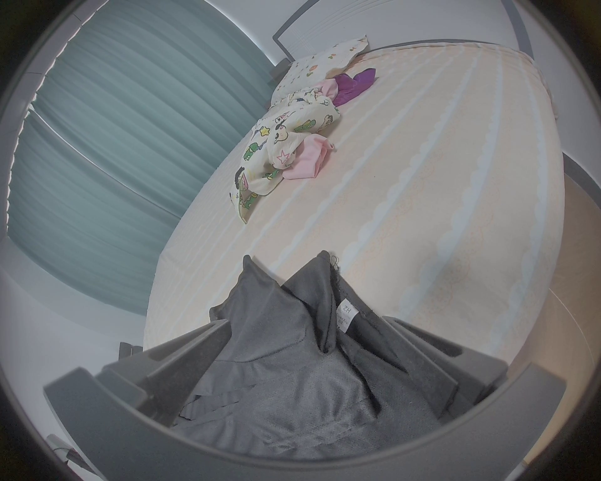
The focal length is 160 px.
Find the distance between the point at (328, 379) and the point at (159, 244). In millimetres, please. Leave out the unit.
2051
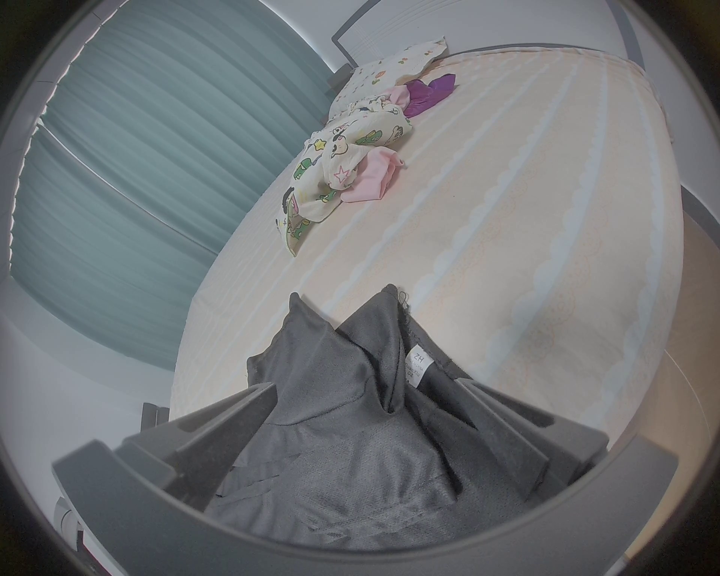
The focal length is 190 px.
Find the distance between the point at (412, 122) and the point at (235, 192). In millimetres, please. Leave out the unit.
1441
